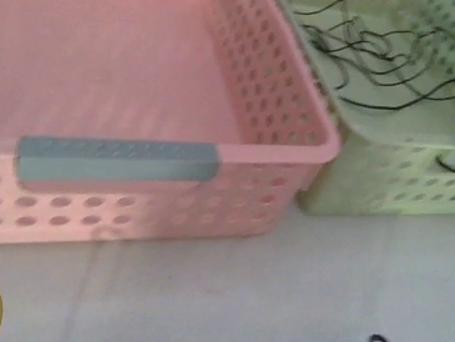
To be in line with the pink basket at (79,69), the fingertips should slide one hundred fifteen millimetres to the left.
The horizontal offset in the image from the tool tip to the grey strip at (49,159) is seventy-two millimetres to the left.
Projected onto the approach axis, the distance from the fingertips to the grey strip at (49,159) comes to eighty-six millimetres.
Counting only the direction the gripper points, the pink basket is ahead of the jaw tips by two hundred fifty-four millimetres.
